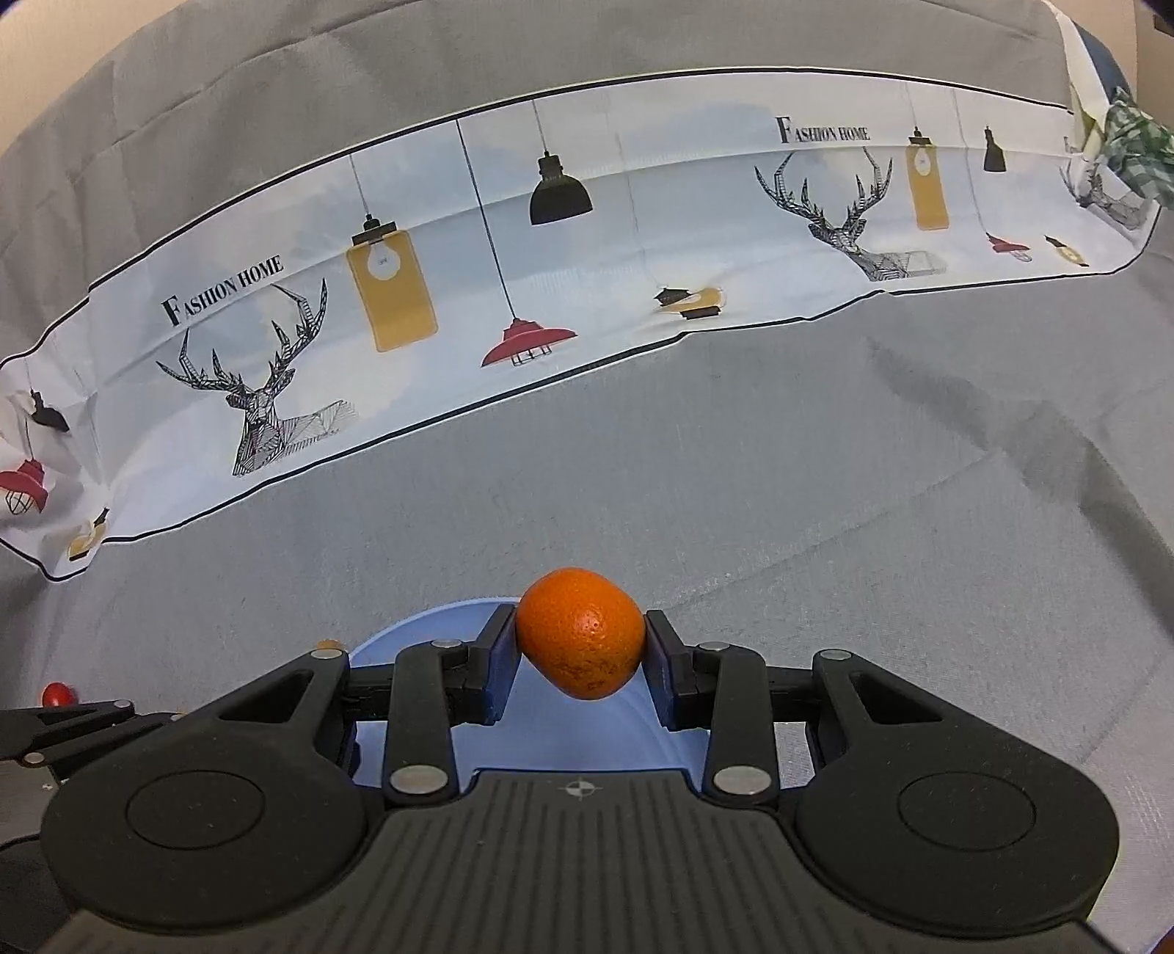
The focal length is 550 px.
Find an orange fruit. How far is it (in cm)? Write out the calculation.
Position in the image: (580, 630)
Endpoints: (534, 583), (629, 678)
Apparent span = √((629 - 534)² + (678 - 583)²) = 134 px
True span ≈ 3.2 cm
Depth = focal length × true span / apparent span = 550 × 3.2 / 134 = 13.1 cm
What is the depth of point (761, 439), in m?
0.33
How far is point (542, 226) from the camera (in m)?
0.45
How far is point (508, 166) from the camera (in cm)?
41.8
